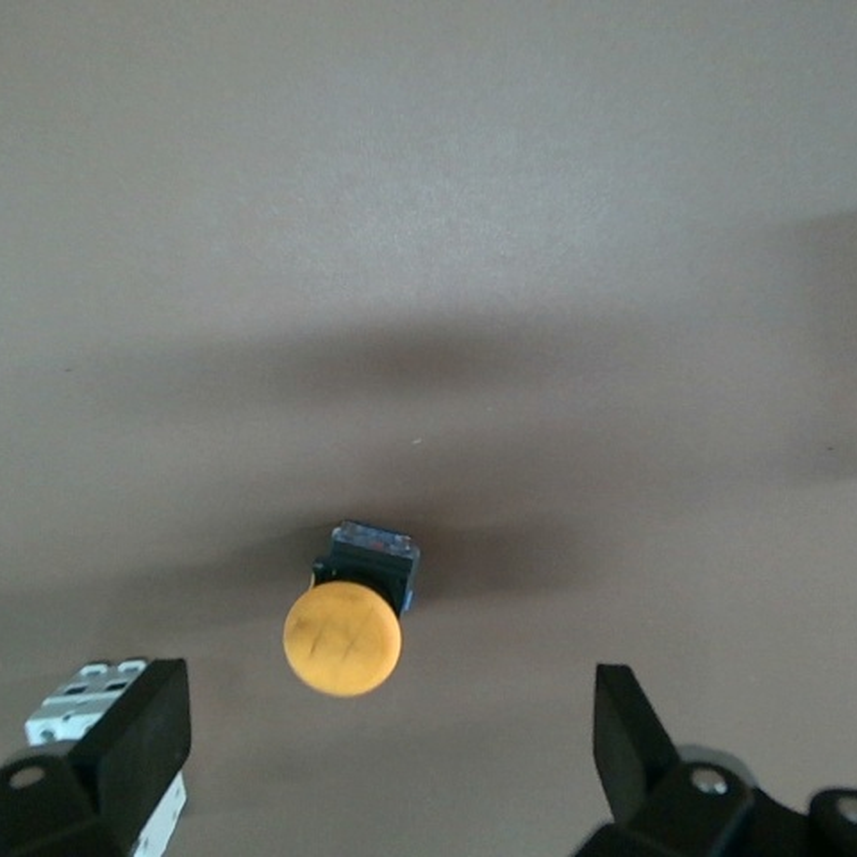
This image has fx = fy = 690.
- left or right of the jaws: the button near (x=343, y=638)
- Left
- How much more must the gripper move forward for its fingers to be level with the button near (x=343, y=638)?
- 5.9 cm
